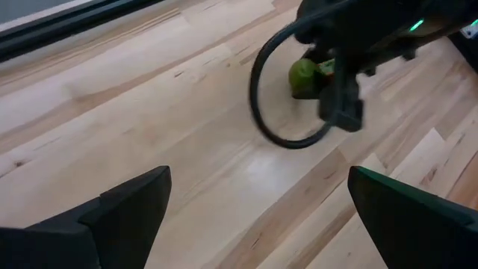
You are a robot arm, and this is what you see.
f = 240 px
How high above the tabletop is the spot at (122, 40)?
0.0 cm
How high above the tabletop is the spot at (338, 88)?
11.0 cm
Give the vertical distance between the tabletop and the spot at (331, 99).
10.5 cm
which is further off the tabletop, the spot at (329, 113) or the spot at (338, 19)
The spot at (338, 19)
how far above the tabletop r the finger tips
19.9 cm
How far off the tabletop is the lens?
30.4 cm
